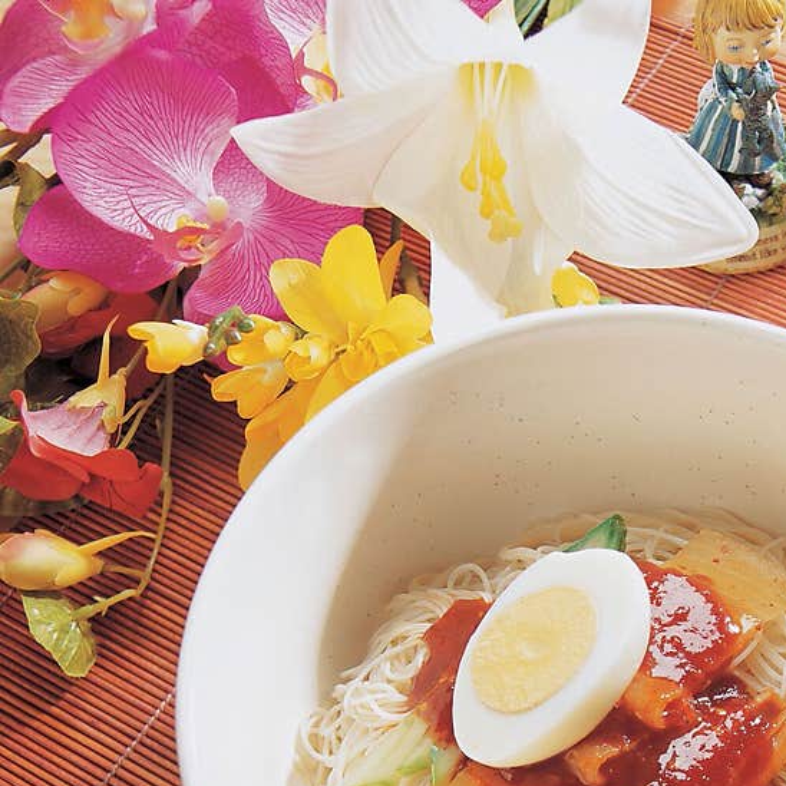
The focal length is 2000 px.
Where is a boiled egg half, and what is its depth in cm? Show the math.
Pixel: (550, 659)
Edge pixels: (472, 759), (630, 558)
Apparent size = sqrt((630 - 472)^2 + (759 - 558)^2) = 256 px
Real size ≈ 5.4 cm
Depth = focal length * real size / apparent size = 2000 * 5.4 / 256 = 42.2 cm
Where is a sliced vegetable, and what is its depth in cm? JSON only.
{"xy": [740, 575], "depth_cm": 45.4}
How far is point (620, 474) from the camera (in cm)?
46.7
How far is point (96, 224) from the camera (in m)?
0.478
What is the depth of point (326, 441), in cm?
41.6
